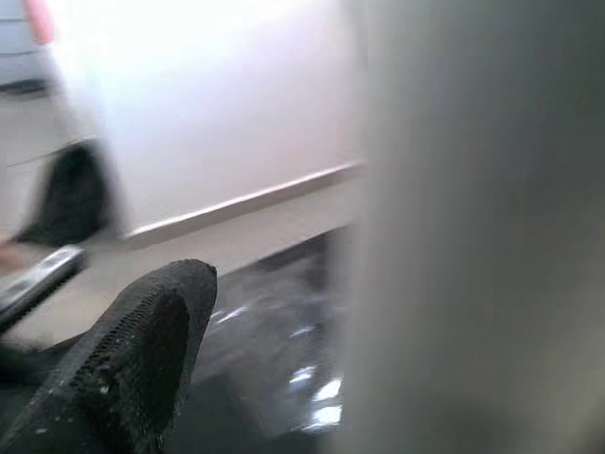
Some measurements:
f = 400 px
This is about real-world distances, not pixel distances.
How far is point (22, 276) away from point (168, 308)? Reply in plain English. Close to 16.2cm.
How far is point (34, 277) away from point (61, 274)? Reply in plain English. Close to 1.1cm.
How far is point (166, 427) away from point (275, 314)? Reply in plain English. Close to 15.5cm.
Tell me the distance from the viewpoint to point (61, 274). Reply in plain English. That's 19.9cm.
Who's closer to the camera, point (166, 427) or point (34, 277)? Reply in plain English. Point (166, 427) is nearer.
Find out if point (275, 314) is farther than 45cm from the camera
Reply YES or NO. NO
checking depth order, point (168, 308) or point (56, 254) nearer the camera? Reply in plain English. Point (168, 308) is closest.
